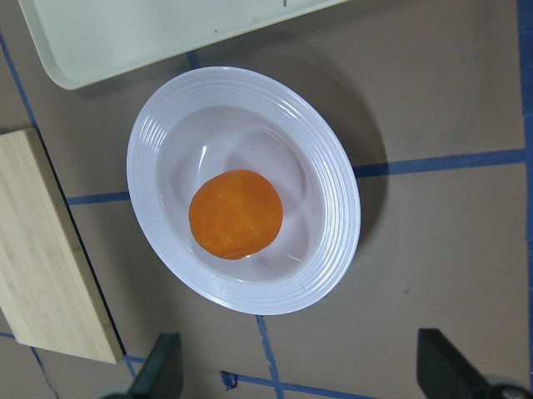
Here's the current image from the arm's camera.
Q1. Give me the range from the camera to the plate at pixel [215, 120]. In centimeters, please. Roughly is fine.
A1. 32

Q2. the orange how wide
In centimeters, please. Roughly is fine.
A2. 8

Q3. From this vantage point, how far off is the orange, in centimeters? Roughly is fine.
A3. 29

